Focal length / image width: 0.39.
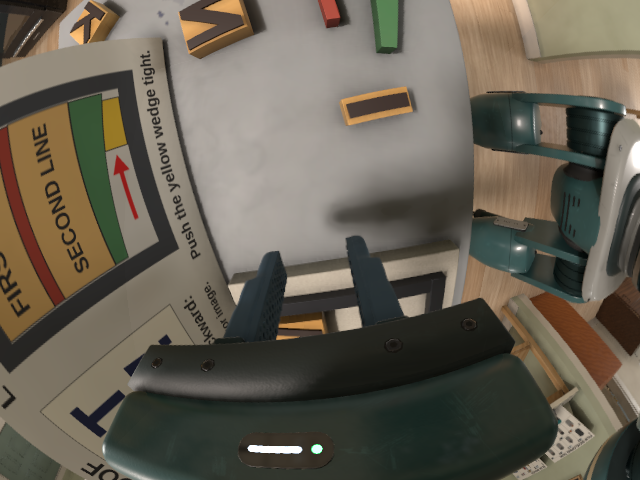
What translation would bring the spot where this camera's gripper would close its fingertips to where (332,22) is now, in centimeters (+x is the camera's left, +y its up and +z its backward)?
(-1.2, 17.3, 1.6)

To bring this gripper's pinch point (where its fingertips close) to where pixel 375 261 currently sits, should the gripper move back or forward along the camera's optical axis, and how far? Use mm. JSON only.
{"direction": "back", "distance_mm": 38}

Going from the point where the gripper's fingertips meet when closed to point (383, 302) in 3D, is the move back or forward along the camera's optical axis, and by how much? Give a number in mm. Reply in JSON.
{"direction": "back", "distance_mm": 65}

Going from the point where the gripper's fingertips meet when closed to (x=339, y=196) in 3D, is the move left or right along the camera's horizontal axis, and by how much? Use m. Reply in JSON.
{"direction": "right", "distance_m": 0.019}

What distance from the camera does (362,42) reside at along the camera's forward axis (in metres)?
0.152

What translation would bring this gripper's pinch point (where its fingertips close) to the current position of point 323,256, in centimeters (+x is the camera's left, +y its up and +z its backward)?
(-0.6, -0.4, -8.0)

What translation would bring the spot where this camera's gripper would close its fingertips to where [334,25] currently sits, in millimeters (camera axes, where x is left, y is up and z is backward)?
(-14, 176, 10)

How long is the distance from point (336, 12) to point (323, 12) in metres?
0.012

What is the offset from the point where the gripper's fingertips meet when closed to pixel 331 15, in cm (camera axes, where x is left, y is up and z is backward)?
(-1.1, 17.2, 2.5)

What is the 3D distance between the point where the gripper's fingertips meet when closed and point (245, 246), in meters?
0.101

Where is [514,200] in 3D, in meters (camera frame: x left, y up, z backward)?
(-1.060, 0.215, -1.059)

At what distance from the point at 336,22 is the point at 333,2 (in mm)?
17

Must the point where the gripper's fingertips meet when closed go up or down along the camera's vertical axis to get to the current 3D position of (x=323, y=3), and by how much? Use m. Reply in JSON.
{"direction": "up", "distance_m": 0.182}

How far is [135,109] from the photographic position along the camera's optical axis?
138mm

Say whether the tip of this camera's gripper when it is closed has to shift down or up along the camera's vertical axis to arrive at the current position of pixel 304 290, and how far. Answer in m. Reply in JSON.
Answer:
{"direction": "down", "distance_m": 0.035}

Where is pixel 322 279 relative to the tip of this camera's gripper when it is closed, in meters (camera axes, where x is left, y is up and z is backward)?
(-0.005, -0.024, -0.064)

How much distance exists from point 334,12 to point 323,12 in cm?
1.1

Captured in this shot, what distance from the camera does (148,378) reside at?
0.179 ft

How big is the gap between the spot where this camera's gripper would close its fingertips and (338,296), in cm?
7.3

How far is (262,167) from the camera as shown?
7.72 inches
